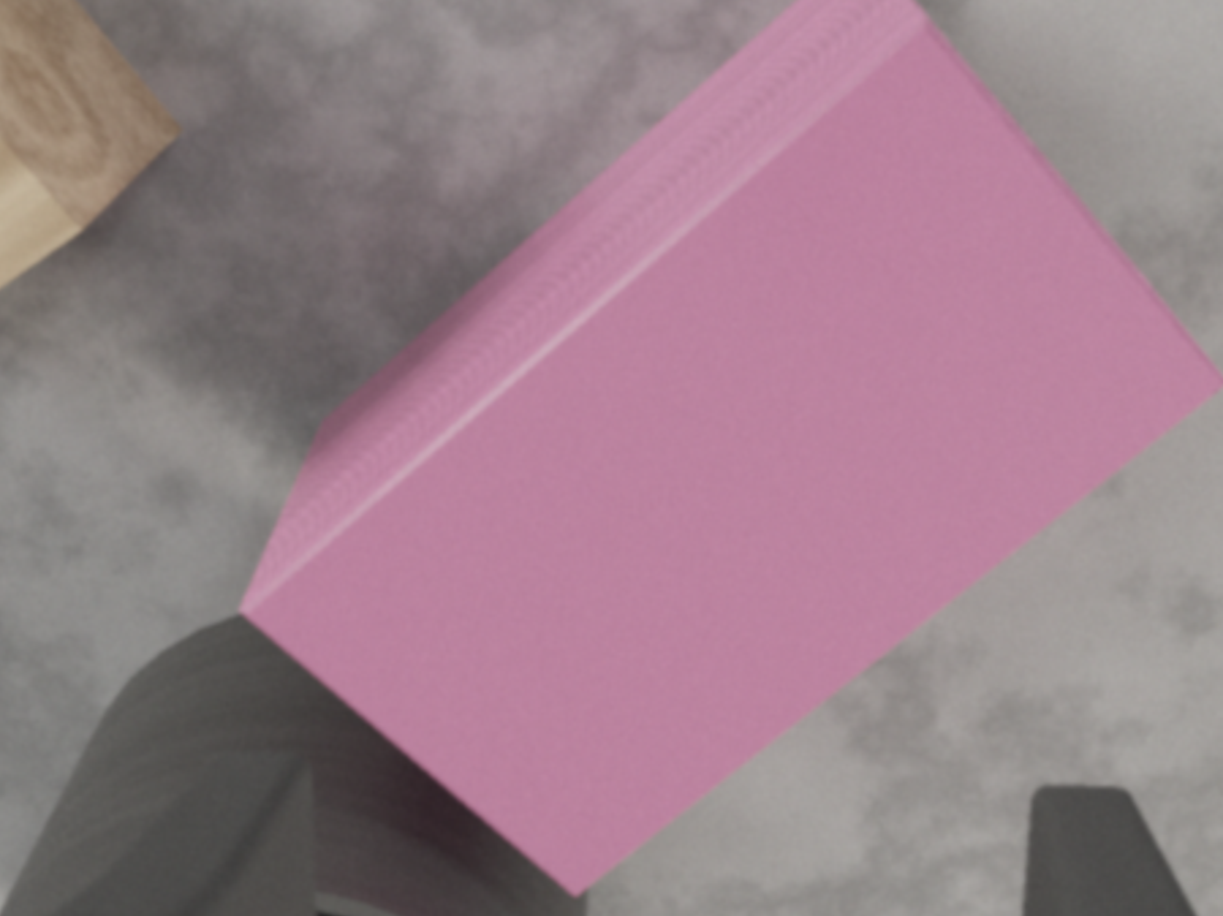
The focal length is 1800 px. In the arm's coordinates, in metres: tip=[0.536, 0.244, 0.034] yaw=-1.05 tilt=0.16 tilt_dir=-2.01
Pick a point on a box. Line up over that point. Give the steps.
Box: at (721, 433)
Where the gripper would land: (664, 486)
Offset right in the image ≈ 0.008 m
Offset up in the image ≈ 0.007 m
Image right, in the arm's axes = (cos(yaw), sin(yaw)) = (cos(-1.05), sin(-1.05)) = (0.498, -0.867)
Image up, in the arm's axes = (-sin(yaw), cos(yaw)) = (0.867, 0.498)
Move = offset right × image right + offset up × image up = 0.008 × (0.498, -0.867) + 0.007 × (0.867, 0.498) = (0.010, -0.003) m
Target = tip + move = (0.536, 0.244) + (0.010, -0.003) = (0.546, 0.241) m
Distance to move = √(0.010² + (-0.003)²) = 0.010 m
Lined up before moving (within 0.02 m)? 0.010 < 0.02, so yes
